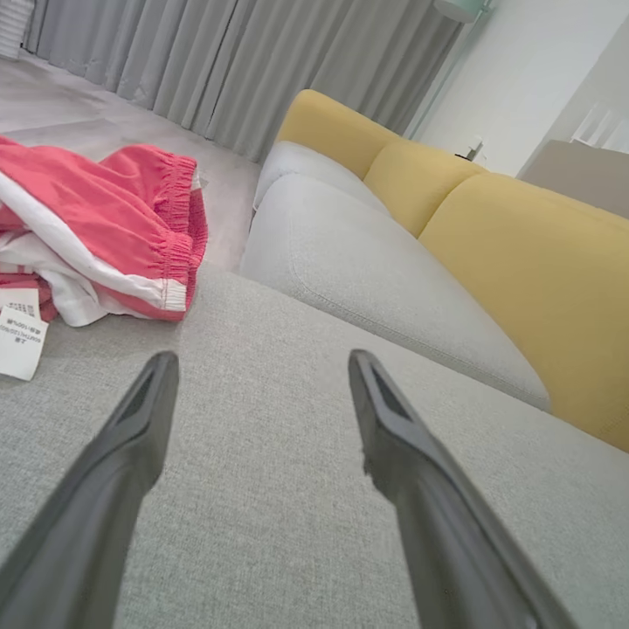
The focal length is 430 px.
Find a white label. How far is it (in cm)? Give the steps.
Position in the image: (16, 343)
Endpoints: (6, 374), (26, 314)
Span in pixels = sqrt((26 - 6)^2 + (374 - 314)^2) = 63 px
Real span: about 3.3 cm
Distance from the camera = focal length * real span / span in pixels = 430 * 3.3 / 63 = 22.5 cm
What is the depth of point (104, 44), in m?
3.196
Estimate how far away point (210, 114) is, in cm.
343.5
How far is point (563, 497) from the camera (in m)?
0.353
